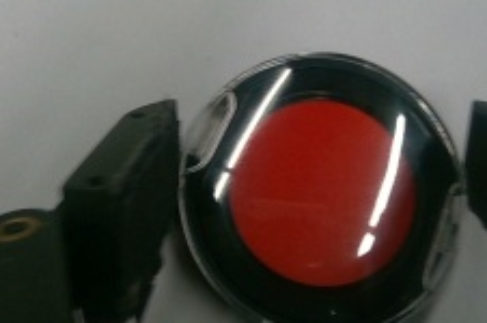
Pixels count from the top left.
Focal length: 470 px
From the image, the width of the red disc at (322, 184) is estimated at 3.4 cm.
